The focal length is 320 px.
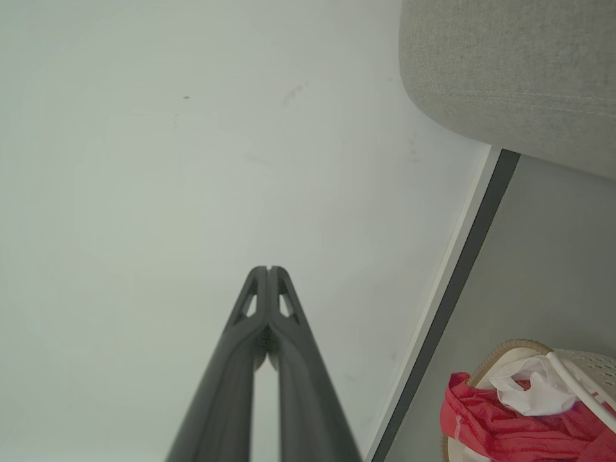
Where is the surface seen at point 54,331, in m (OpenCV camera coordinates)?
(-0.547, 0.215, 0.590)

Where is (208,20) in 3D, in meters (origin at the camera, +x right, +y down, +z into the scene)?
(-0.143, -0.303, 0.449)

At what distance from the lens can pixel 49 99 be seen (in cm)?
44.3

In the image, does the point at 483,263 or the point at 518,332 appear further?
the point at 483,263

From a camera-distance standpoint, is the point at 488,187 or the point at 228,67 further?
the point at 488,187

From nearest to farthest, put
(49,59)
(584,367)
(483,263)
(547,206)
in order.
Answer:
1. (584,367)
2. (49,59)
3. (547,206)
4. (483,263)

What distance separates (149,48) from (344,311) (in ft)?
1.939

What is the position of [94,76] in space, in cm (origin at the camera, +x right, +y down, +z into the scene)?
(-32.1, -23.6, 44.6)

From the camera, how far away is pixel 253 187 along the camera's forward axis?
0.551 metres

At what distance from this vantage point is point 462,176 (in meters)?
0.607

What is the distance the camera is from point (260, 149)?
20.85 inches

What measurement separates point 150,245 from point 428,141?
0.534m

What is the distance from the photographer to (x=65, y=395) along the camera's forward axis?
2.159 feet

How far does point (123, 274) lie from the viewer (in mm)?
572

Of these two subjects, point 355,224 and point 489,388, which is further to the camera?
point 355,224

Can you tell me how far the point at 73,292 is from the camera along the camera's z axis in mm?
566

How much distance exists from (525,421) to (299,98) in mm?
552

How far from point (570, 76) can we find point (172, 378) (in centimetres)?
81.1

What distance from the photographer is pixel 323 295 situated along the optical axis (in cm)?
65.8

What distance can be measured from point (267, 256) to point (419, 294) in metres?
0.346

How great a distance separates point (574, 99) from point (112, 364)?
2.768ft

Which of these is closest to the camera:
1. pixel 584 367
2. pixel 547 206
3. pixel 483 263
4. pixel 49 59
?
pixel 584 367

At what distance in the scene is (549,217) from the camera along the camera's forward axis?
0.552m
